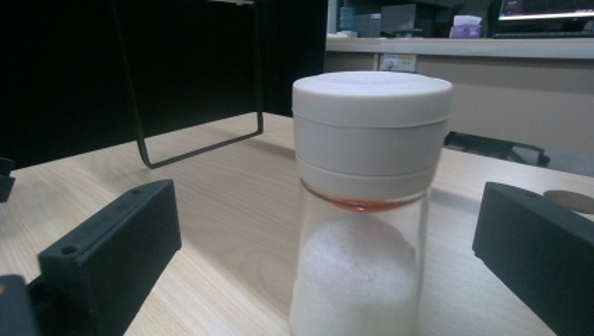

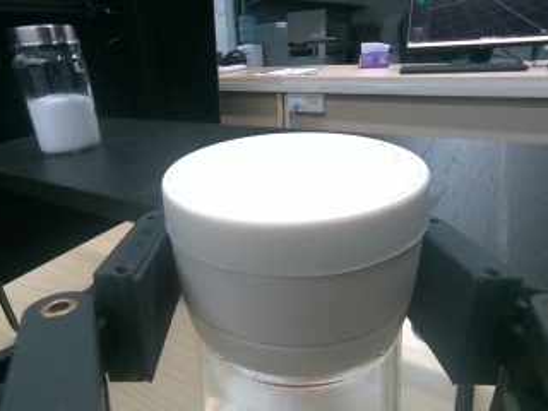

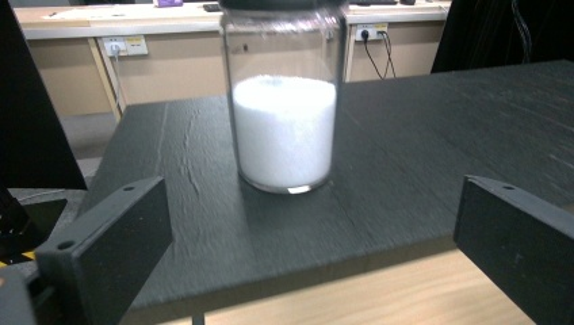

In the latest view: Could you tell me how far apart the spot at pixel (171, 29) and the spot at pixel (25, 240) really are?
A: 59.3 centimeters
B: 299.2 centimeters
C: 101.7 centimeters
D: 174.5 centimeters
C
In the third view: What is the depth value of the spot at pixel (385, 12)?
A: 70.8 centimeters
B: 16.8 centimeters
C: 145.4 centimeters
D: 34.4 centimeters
C
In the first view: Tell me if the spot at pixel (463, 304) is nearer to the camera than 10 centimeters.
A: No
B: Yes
A
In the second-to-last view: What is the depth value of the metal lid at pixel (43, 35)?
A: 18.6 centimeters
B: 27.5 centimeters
B
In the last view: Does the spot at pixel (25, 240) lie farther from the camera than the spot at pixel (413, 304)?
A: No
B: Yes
B
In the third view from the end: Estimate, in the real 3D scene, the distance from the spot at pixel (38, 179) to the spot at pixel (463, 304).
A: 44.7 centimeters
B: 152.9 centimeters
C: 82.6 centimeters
A
